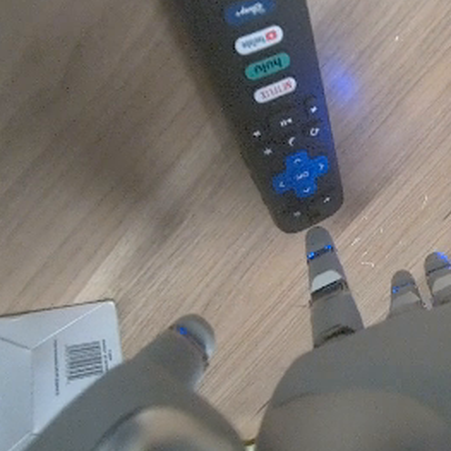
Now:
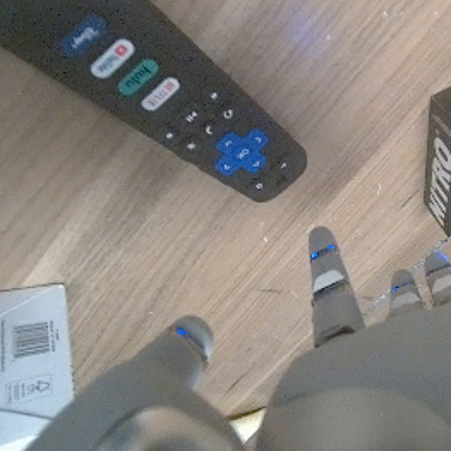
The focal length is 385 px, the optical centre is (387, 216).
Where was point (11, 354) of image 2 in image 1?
[64, 376]
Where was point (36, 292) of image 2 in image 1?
[87, 309]
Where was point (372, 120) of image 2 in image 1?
[428, 128]
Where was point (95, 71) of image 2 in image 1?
moved
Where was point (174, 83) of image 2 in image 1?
moved
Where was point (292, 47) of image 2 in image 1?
[361, 48]
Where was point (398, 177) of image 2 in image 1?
[445, 187]
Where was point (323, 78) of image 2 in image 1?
[387, 82]
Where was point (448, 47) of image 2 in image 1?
out of view
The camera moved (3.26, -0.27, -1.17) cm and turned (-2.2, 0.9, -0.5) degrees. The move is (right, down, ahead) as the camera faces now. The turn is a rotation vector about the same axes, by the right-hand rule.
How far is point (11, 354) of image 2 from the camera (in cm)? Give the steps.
Same point in image 1: (64, 376)
Lens distortion: small, but non-square pixels can throw off triangulation
Depth by eye ≈ 18.5 cm
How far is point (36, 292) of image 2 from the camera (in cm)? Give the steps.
Same point in image 1: (87, 309)
Lens distortion: small, but non-square pixels can throw off triangulation
Depth by eye ≈ 20.7 cm
